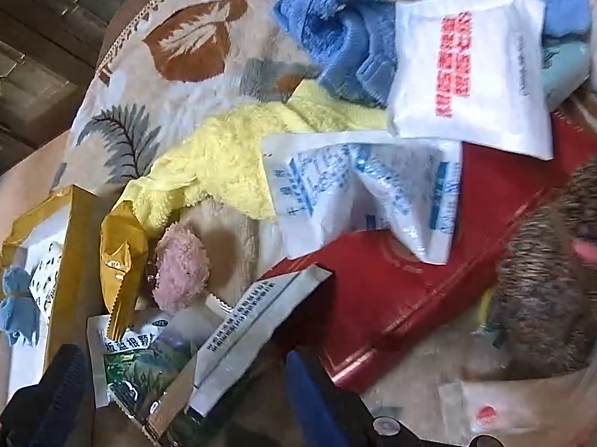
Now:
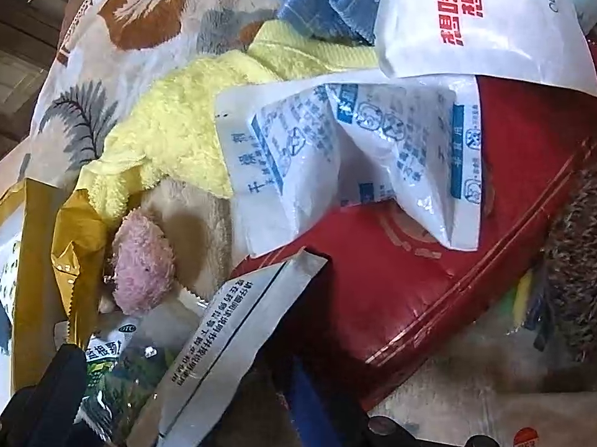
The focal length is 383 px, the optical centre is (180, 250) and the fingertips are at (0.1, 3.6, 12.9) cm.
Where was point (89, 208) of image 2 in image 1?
[132, 217]
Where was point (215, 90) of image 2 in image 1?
[260, 133]
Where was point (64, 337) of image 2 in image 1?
[102, 328]
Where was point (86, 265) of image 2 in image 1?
[134, 265]
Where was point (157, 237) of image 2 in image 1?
[198, 247]
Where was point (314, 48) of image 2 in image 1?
[341, 107]
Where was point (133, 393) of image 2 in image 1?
[159, 377]
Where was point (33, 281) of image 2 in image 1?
[72, 277]
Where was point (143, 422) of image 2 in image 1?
[164, 402]
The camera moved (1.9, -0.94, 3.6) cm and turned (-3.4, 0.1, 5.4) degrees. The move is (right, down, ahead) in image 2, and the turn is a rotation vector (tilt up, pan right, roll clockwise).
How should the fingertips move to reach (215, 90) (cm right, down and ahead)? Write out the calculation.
Same point in image 1: (260, 133)
Lens distortion: too large to triangulate
Estimated depth ≈ 13.1 cm
Right of the camera ≈ 1.3 cm
Down from the camera ≈ -5.9 cm
From the fingertips = (right, down, depth) - fingertips = (1.3, -5.9, 13.1) - (0.1, 3.6, 12.9) = (1.2, -9.5, 0.2) cm
Between the fingers? no
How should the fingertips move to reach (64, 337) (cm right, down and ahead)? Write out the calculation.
Same point in image 1: (102, 328)
Lens distortion: small
With the camera's turn undone = (102, 328) rotated by (3.4, -0.1, -5.4) degrees = (109, 312)
Disparity in x = 109 - 64 = 45 px
Pixels from centre = 109 - 180 = -71 px
Depth = (focal length * move right - pixels from centre * move ahead) / disparity = (383 * 1.9 - (-71) * 3.6) / 45 = (727.7 - (-255.6)) / 45 = 983.3 / 45 = 21.9 cm
Right of the camera ≈ -7.0 cm
Down from the camera ≈ 5.3 cm
From the fingertips = (right, down, depth) - fingertips = (-7.0, 5.3, 21.9) - (0.1, 3.6, 12.9) = (-7.1, 1.7, 9.0) cm
Between the fingers? no
